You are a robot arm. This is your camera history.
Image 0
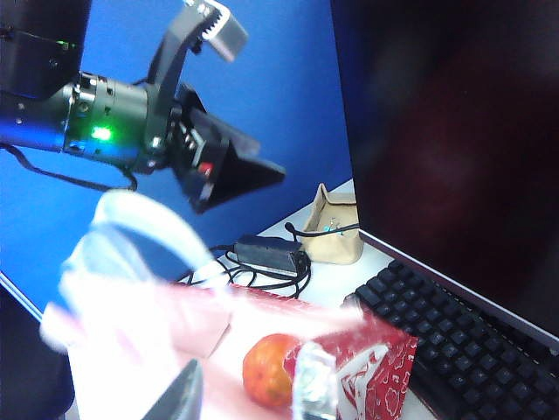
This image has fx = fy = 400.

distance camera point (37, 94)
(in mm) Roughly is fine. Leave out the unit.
233

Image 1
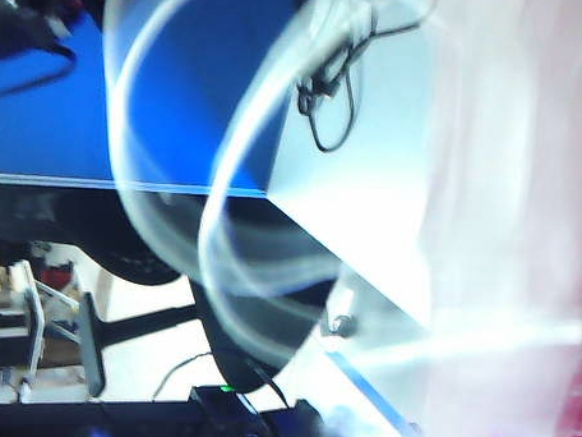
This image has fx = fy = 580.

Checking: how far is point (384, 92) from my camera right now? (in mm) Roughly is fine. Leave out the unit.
565

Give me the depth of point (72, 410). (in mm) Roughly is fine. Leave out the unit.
483

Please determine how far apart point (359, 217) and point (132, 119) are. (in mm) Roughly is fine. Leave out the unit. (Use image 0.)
266

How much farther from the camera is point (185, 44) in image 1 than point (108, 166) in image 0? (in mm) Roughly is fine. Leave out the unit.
89

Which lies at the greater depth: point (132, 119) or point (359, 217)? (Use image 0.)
point (359, 217)

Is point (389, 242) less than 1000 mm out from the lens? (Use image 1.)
Yes.

